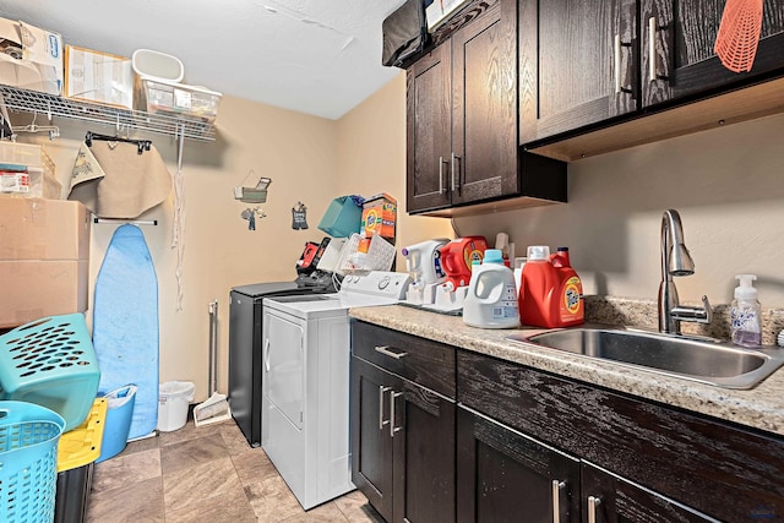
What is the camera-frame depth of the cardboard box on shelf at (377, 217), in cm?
254.5
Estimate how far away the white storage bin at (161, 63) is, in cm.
223.2
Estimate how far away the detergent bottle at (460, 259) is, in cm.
174.6
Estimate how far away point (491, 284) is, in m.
1.272
